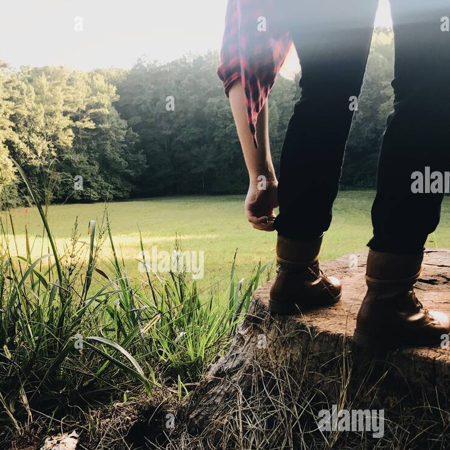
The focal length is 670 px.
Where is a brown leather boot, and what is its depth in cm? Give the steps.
Location: (397, 306)
Edge pixels: (376, 251), (411, 345)
Apparent size = sqrt((411 - 376)^2 + (345 - 251)^2) = 100 px
Real size ≈ 22.0 cm
Depth = focal length * real size / apparent size = 670 * 22.0 / 100 = 147.4 cm
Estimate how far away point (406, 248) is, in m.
1.43
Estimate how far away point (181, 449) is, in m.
1.72
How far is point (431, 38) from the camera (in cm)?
133.5
